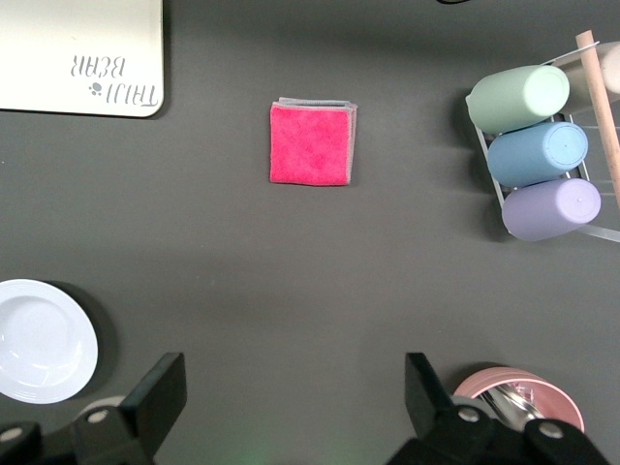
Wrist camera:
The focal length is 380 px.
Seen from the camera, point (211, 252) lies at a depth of 60 cm.
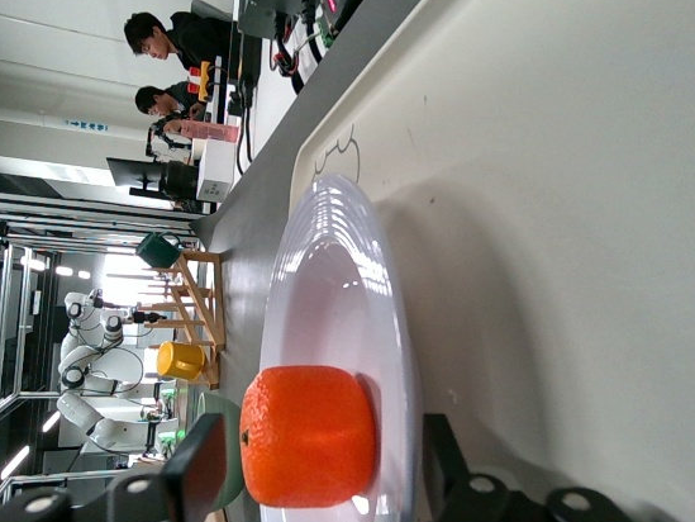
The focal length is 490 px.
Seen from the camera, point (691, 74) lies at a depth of 10 cm.
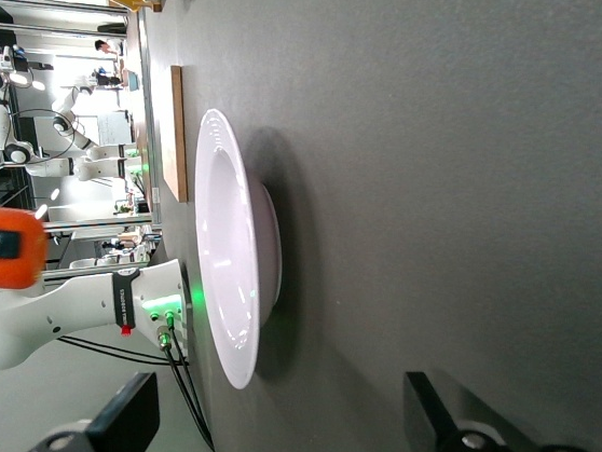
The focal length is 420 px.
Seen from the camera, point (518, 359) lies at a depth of 12 cm.
